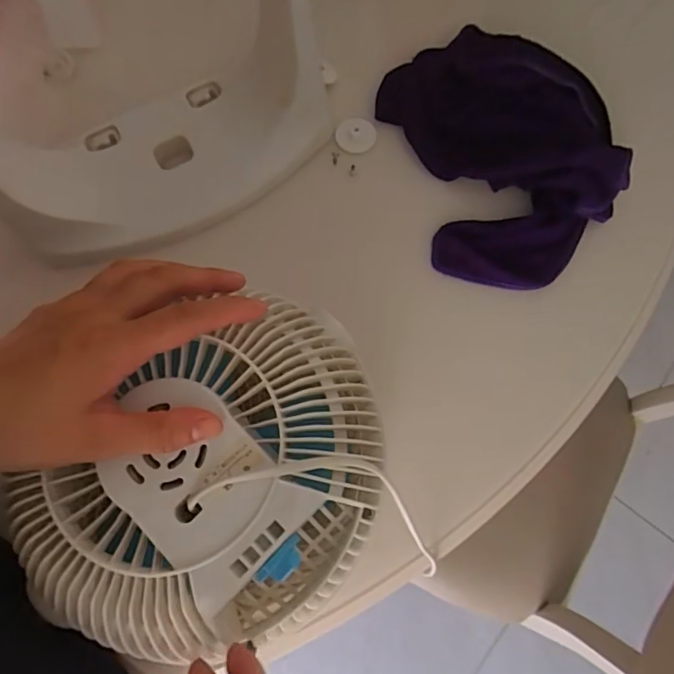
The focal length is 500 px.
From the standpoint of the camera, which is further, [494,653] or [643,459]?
[643,459]

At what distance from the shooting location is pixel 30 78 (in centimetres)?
52.1

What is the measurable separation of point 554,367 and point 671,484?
2.825 ft

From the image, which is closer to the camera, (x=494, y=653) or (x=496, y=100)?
(x=496, y=100)

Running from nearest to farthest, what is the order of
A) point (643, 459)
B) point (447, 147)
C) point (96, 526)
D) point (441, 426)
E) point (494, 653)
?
point (96, 526) < point (441, 426) < point (447, 147) < point (494, 653) < point (643, 459)

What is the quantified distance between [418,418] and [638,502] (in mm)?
925

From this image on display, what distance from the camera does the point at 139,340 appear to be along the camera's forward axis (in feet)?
0.77

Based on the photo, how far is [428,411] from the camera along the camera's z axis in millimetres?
393

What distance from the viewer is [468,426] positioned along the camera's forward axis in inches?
15.05

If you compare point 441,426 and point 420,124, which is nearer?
point 441,426

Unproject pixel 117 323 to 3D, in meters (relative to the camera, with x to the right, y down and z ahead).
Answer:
(-0.104, -0.006, 0.238)

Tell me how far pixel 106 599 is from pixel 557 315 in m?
0.35

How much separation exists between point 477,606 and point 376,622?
0.42m

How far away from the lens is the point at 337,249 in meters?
0.44

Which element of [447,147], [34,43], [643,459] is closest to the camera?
[447,147]

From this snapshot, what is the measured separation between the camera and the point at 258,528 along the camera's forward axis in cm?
23.8

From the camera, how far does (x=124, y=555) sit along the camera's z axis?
0.24 m

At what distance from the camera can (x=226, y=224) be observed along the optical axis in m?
0.44

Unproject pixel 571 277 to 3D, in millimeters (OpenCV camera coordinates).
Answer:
(187, -48, 401)

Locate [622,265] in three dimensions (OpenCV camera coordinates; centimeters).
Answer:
(23.0, -5.8, 40.5)

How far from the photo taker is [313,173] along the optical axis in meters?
0.44

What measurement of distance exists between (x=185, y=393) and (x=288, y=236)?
221 millimetres

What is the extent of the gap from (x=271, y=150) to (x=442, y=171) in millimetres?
148
